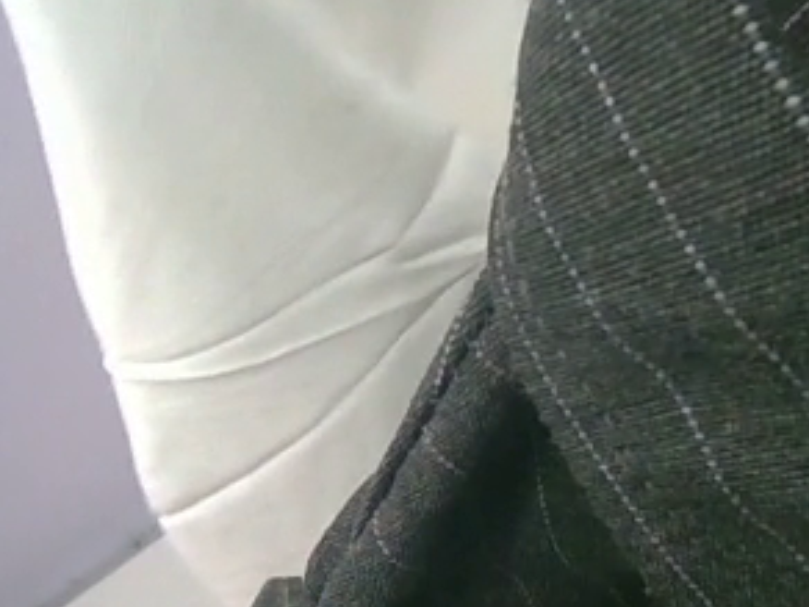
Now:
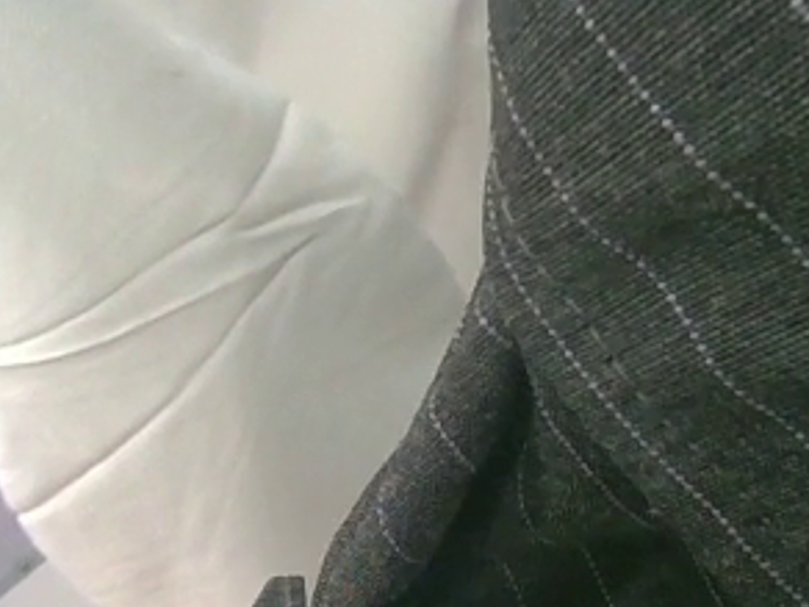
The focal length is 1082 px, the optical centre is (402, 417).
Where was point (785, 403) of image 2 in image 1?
moved
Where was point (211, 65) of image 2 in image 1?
[382, 93]
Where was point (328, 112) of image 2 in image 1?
[487, 137]
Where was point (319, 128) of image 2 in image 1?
[484, 161]
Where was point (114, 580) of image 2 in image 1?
[245, 589]
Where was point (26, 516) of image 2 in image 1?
[167, 519]
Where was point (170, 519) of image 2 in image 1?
[306, 537]
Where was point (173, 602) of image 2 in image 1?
out of view
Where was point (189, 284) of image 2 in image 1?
[345, 310]
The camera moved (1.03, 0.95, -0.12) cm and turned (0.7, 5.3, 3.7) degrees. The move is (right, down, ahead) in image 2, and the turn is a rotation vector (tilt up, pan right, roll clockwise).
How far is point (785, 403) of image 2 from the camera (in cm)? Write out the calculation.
In image 1: it moved, so can't triangulate
Depth ≈ 7.5 cm
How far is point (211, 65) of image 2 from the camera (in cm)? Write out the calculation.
In image 1: (382, 93)
Lens distortion: small
With the camera's turn undone = (382, 93) rotated by (-0.7, -5.3, -3.7) degrees = (261, 110)
Disparity in x = 261 - 211 = 50 px
Pixels from centre = 261 - 402 = -141 px
Depth = (focal length × move right - pixels from centre × move ahead) / disparity = (1082 × 1.03 - (-141) × (-0.12)) / 50 = (1114.46 - 16.92) / 50 = 1097.54 / 50 = 22.0 cm
